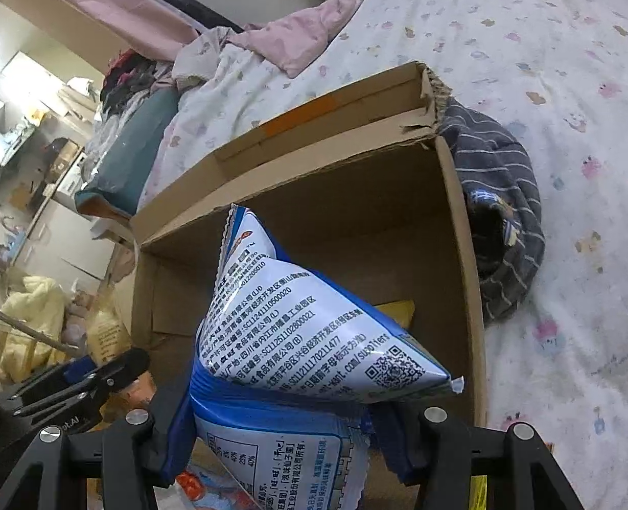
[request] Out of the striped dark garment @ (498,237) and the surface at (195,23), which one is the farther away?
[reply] the surface at (195,23)
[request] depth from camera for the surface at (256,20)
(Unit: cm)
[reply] about 116.9 cm
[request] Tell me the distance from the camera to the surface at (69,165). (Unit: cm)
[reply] about 214.9 cm
